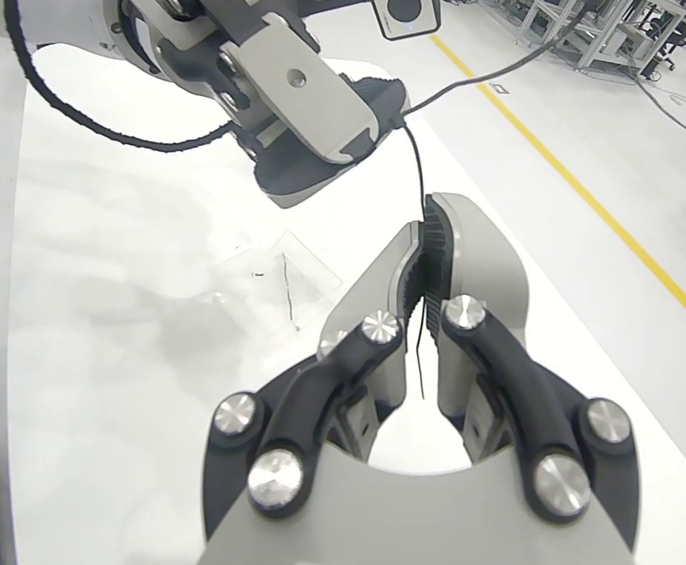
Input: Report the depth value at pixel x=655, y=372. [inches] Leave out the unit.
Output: 55.4
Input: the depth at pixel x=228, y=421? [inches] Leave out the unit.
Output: 3.0
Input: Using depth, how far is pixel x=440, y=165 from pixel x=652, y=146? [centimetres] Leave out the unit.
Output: 309.9
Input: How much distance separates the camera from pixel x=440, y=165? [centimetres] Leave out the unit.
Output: 62.2
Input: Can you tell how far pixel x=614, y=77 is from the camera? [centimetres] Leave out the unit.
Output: 324.5
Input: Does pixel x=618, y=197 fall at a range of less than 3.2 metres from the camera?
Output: Yes
